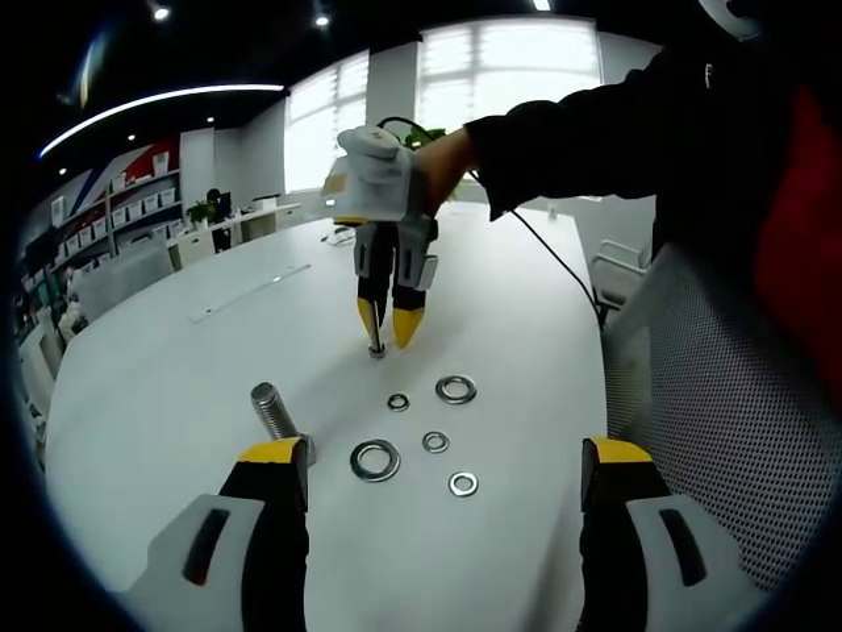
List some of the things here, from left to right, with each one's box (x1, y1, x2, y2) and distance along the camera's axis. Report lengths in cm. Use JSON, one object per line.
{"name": "large silver bolt", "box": [250, 382, 317, 466], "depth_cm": 13.6}
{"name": "silver metal washer", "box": [350, 440, 401, 482], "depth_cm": 17.2}
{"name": "silver metal washer", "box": [387, 392, 409, 412], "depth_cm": 22.9}
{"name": "silver metal washer", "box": [422, 431, 449, 454], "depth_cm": 19.2}
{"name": "silver metal washer", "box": [435, 375, 478, 404], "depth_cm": 25.0}

